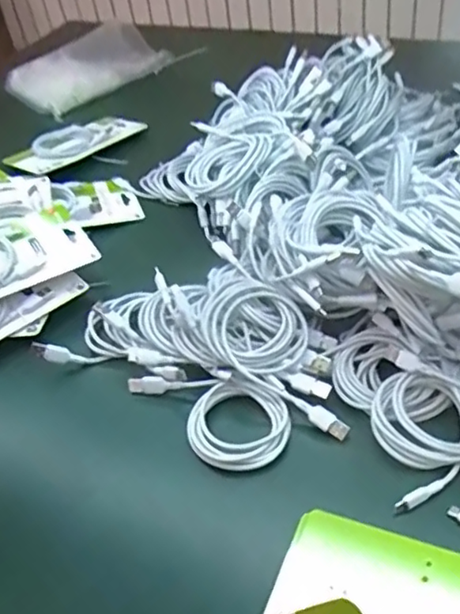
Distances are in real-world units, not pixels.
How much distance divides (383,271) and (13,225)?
1.328ft

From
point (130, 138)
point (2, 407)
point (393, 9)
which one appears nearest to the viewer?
point (2, 407)

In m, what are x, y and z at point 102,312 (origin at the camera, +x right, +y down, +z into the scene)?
(-0.115, 0.006, 0.572)

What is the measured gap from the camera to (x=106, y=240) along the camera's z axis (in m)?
0.72

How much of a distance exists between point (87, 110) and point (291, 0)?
699mm

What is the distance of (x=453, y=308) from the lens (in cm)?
45.4

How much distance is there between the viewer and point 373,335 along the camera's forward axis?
0.52m

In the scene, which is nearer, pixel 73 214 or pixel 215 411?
pixel 215 411

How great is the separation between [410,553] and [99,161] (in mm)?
621

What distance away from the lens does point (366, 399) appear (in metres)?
0.48

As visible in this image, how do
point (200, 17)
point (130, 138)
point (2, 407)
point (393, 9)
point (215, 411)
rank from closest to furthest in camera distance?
point (215, 411) → point (2, 407) → point (130, 138) → point (393, 9) → point (200, 17)

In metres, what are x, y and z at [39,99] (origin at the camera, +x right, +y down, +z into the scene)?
(-0.261, -0.283, 0.897)

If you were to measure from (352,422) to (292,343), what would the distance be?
82 mm

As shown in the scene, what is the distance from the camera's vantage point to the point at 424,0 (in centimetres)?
130.7

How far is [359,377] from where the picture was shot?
0.51m

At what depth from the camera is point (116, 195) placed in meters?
0.76

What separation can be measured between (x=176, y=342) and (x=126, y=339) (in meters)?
0.06

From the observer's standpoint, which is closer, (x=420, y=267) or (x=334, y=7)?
(x=420, y=267)

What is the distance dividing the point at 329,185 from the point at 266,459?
24.9cm

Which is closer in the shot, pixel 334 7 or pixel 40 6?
pixel 334 7

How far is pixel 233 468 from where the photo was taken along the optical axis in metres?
0.46

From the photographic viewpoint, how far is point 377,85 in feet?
2.35

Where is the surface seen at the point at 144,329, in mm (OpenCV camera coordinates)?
(-79, 22, 579)
